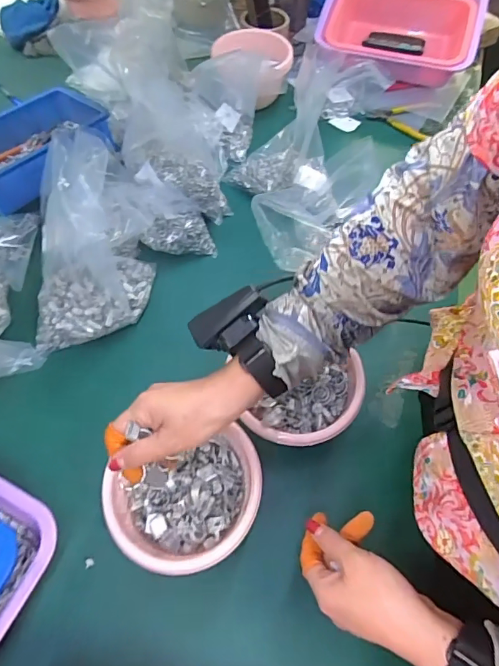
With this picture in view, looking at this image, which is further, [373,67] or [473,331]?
[373,67]

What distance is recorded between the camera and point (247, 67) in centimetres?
74.3

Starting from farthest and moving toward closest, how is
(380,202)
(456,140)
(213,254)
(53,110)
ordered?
(53,110) → (213,254) → (380,202) → (456,140)

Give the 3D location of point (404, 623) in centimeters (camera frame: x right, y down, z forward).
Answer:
(10.9, 20.3, 34.7)

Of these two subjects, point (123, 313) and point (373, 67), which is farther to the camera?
point (373, 67)

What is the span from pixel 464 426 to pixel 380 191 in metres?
0.182

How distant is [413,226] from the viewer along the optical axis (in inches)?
13.78

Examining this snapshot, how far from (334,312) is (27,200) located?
1.934 feet

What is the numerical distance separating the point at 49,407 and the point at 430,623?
19.14 inches

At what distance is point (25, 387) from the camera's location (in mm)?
613

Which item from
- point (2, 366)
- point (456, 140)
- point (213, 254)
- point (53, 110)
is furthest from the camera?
point (53, 110)

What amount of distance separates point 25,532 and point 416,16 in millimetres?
1172

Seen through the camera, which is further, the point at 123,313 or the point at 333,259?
the point at 123,313

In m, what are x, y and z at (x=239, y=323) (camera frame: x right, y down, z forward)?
(-0.009, -0.009, 0.388)

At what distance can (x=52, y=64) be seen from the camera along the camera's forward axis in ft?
3.199

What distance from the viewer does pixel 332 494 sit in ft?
1.822

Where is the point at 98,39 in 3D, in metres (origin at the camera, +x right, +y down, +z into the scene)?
(-0.268, -0.523, 0.765)

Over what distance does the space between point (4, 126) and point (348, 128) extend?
65.4cm

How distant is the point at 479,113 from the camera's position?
0.281 meters

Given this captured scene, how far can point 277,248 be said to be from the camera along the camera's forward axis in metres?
0.535

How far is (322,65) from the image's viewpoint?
29.33 inches

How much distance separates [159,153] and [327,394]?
45.2cm

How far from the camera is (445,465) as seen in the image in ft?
1.251
